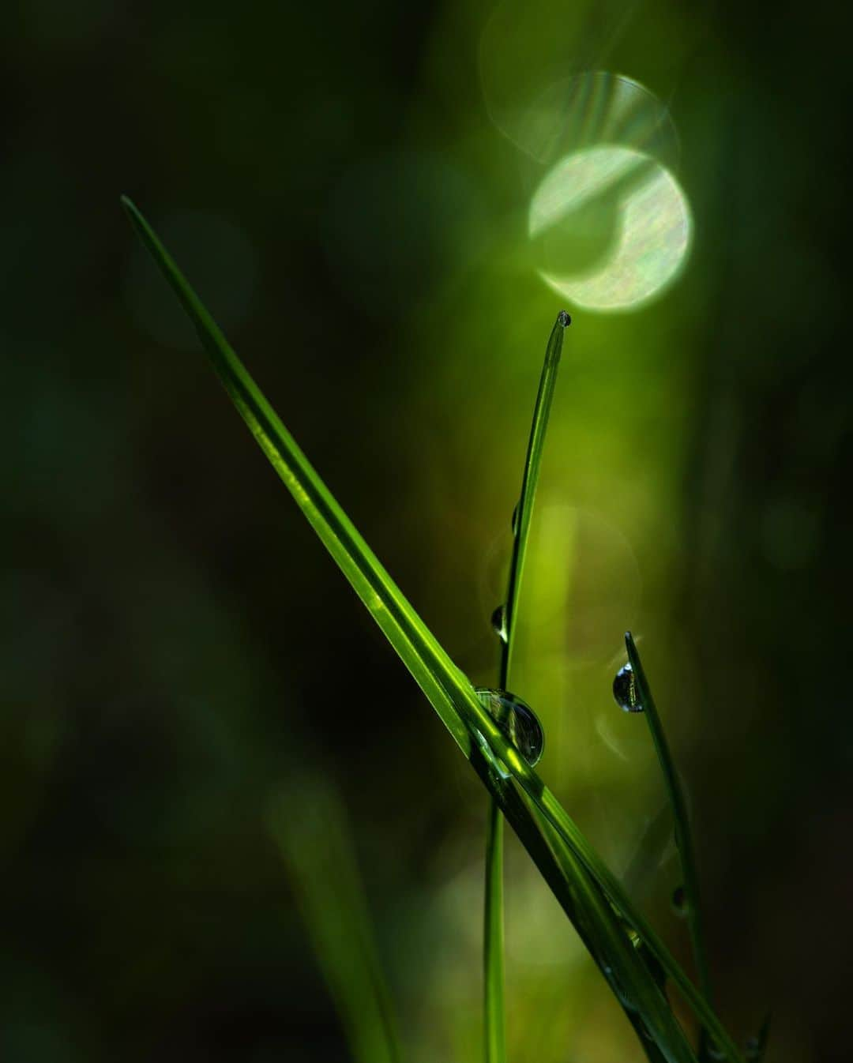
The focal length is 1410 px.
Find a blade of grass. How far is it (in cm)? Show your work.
Position in the image: (677, 816)
Edges: (629, 632), (705, 1053)
Size in the image = sqrt((705 - 629)^2 + (1053 - 632)^2) = 428 px
Real size ≈ 2.2 cm
Distance = focal length * real size / size in the image = 1410 * 2.2 / 428 = 7.2 cm
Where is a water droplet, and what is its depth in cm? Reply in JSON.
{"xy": [515, 722], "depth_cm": 7.6}
